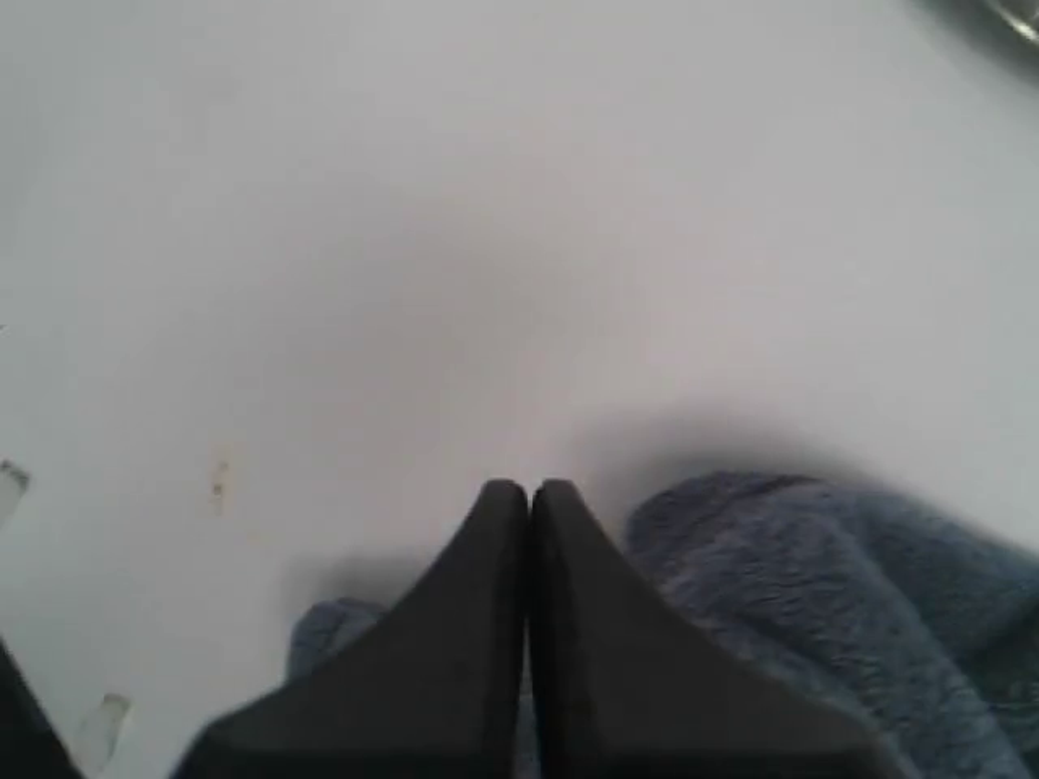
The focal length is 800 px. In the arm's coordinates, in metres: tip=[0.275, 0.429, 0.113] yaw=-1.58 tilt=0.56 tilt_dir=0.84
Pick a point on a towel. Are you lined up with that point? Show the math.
Towel: pixel (844, 585)
Going straight down, the gripper lands at: (675, 488)
Gap right in the picture: about 0.042 m
Gap up in the picture: about -0.014 m
Picture right, in the arm's axes = (cos(yaw), sin(yaw)) = (cos(-1.58), sin(-1.58)) = (-0.009, -1.000)
Picture up, in the arm's axes = (-sin(yaw), cos(yaw)) = (1.000, -0.009)
Move = gap right * picture right + gap up * picture up = 0.042 * (-0.009, -1.000) + (-0.014) * (1.000, -0.009) = (-0.014, -0.042) m
Goal = tip + move = (0.275, 0.429) + (-0.014, -0.042) = (0.261, 0.387) m
Distance to move = sqrt((-0.014)^2 + (-0.042)^2) = 0.044 m
Lined up (within 0.02 m)? 0.044 >= 0.02, so no
